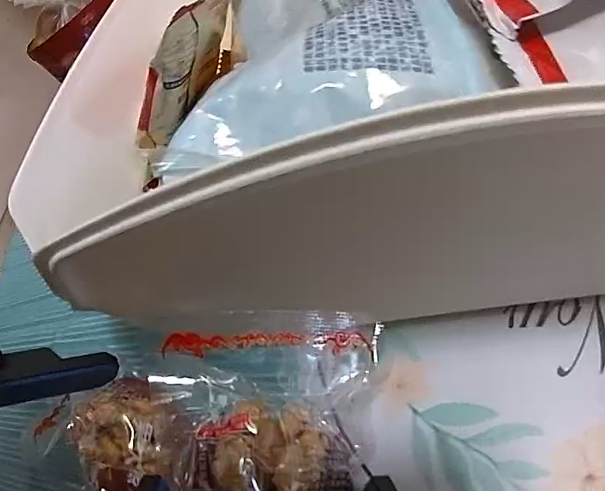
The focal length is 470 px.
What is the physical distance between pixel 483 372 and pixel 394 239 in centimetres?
5.3

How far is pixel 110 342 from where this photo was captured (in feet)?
0.64

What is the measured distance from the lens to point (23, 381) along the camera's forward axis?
0.403 feet

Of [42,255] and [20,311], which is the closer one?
[42,255]

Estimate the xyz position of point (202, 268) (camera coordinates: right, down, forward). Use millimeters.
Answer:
(-25, 5, 116)

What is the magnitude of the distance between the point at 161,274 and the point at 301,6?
9.6cm

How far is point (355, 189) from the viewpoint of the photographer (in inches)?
3.42

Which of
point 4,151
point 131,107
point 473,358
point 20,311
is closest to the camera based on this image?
point 473,358

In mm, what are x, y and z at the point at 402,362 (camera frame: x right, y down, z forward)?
(30, 34, 134)

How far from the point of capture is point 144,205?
97 mm

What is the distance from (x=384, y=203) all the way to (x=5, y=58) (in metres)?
2.39

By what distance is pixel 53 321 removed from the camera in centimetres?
22.3

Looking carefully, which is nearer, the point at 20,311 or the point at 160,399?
the point at 160,399

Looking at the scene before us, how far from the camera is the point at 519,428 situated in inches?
4.31

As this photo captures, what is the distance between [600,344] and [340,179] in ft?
0.30

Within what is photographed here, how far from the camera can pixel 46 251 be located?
11.0 centimetres

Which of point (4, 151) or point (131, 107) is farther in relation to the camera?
point (4, 151)

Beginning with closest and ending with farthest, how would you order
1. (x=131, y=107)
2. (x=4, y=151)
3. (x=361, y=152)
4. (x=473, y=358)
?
1. (x=361, y=152)
2. (x=473, y=358)
3. (x=131, y=107)
4. (x=4, y=151)

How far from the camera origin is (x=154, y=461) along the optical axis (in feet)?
0.38

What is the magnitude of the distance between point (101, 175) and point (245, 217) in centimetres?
8.1

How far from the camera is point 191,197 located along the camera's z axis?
91 millimetres

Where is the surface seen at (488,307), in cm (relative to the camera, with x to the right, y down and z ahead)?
(5.5, 1.6, 12.9)
